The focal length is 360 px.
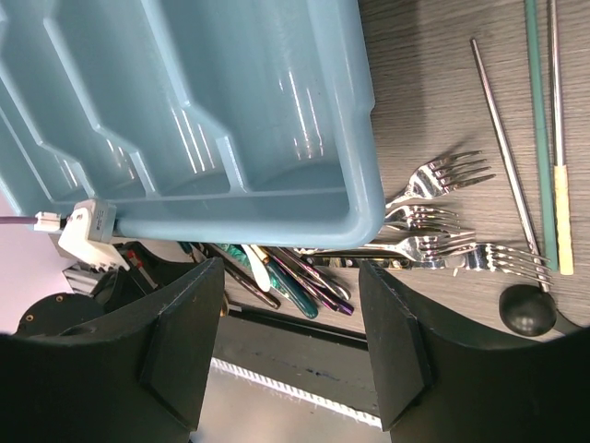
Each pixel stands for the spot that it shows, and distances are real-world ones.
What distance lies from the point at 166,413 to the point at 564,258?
26.5 cm

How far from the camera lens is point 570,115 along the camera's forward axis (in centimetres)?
21.1

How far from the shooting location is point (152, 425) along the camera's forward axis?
3.13 inches

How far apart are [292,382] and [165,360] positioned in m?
0.46

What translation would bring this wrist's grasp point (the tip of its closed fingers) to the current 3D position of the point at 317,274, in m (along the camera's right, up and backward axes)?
(0.024, -0.036, -0.217)

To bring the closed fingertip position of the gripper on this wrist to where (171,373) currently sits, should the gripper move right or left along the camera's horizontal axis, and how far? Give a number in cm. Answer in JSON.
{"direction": "left", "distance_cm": 2.8}

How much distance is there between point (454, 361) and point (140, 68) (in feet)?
1.19

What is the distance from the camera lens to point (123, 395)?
65 millimetres

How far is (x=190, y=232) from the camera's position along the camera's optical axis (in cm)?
29.4

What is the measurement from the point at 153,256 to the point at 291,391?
0.28 metres

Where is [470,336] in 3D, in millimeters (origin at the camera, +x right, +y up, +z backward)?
(34, -22, -69)

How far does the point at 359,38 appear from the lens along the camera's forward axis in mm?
166

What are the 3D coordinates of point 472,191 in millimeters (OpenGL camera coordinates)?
(127, 21, -260)

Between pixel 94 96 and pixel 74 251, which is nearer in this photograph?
pixel 94 96

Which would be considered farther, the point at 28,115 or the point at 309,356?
the point at 309,356

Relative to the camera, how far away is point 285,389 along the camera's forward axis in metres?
0.51

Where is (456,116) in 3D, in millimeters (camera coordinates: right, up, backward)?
(108, 70, -242)

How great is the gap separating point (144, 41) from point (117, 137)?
92 mm

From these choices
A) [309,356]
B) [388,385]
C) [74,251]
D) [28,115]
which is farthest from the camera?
[309,356]

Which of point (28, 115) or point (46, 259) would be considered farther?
point (46, 259)

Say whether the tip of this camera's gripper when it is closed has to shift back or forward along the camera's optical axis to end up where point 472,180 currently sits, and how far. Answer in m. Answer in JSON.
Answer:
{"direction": "forward", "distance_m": 0.090}

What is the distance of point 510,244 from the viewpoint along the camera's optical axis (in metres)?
0.26

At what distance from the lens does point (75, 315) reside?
267 millimetres

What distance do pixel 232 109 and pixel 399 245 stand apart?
0.17m

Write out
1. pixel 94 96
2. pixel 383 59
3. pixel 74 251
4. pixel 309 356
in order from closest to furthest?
pixel 383 59
pixel 94 96
pixel 74 251
pixel 309 356

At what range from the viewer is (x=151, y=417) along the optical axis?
0.08 metres

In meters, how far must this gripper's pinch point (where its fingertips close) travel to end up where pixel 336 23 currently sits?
0.11
